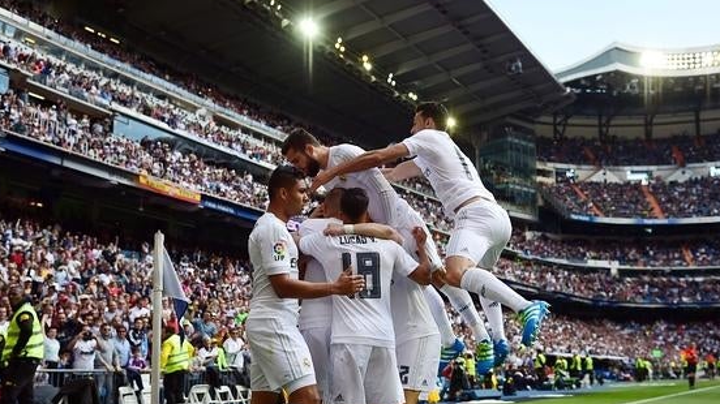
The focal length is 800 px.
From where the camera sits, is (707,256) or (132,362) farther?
(707,256)

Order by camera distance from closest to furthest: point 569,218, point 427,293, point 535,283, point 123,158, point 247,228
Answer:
1. point 427,293
2. point 123,158
3. point 247,228
4. point 535,283
5. point 569,218

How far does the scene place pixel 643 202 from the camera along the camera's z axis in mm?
70821

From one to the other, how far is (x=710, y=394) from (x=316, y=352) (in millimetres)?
22058

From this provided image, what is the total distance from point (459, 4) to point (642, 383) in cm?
2154

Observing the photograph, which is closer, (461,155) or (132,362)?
(461,155)

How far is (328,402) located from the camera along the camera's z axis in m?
6.00

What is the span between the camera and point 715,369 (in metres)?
52.6

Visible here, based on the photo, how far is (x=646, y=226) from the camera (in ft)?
228

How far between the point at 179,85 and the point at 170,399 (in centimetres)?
2207

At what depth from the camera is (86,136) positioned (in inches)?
1050

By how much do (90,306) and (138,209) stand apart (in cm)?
1390

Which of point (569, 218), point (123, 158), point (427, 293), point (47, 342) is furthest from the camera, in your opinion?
point (569, 218)

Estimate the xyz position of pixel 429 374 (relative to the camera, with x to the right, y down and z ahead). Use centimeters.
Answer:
(56, 139, 645)

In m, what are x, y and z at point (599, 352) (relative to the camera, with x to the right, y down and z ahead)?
(16.32, 10.27, 54.65)

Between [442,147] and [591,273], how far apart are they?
62.9m

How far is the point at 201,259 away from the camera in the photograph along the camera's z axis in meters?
30.7

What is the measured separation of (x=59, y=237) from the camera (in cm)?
2492

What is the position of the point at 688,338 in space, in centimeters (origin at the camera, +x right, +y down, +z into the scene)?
(2589, 1076, 6318)

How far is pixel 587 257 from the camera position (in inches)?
2670

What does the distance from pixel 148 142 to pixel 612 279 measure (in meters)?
46.6

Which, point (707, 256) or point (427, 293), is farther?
point (707, 256)

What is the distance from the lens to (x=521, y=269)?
187 feet
